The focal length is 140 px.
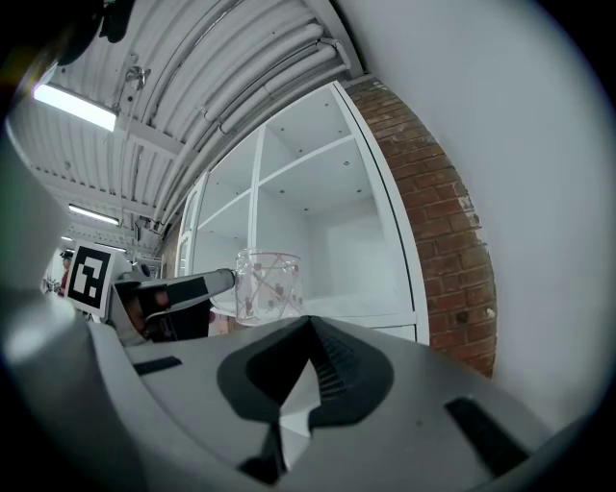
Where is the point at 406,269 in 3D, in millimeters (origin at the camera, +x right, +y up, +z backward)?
(125, -31, -166)

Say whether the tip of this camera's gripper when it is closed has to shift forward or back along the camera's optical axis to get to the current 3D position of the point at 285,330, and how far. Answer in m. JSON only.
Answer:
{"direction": "back", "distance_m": 0.021}

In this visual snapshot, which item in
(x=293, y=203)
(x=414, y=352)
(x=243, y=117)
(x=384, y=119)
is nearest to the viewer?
(x=414, y=352)

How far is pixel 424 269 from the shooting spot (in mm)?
377

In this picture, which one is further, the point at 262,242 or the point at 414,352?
the point at 262,242

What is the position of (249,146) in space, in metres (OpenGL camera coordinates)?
(-0.258, 0.428, -0.529)

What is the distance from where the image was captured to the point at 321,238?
0.507 meters

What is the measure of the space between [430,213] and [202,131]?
5.298 ft

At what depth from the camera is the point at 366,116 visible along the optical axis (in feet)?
1.925

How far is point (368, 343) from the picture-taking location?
0.066 metres

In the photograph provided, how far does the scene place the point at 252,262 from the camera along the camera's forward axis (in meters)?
0.159

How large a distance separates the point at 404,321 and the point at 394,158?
60.2 cm

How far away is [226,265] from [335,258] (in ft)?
1.707

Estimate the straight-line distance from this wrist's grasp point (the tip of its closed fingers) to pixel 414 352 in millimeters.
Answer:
79

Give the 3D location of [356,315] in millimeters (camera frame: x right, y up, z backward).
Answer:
(64, -96, -183)

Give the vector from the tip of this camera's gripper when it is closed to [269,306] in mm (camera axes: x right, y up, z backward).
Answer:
(-37, -14, -44)

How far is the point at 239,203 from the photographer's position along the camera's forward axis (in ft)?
1.357

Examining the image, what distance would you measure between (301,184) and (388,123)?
0.600 meters

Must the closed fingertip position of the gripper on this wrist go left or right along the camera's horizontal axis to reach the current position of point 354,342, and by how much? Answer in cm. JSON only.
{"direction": "right", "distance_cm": 3.1}

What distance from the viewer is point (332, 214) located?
0.502 m

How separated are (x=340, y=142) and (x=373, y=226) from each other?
0.870 ft

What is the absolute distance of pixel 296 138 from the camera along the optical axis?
514mm

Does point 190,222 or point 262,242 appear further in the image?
point 190,222

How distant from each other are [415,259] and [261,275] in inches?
7.44

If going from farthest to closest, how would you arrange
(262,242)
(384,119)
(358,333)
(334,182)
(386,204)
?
1. (384,119)
2. (334,182)
3. (262,242)
4. (386,204)
5. (358,333)

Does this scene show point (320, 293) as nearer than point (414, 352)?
No

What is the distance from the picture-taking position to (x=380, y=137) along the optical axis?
1.738 ft
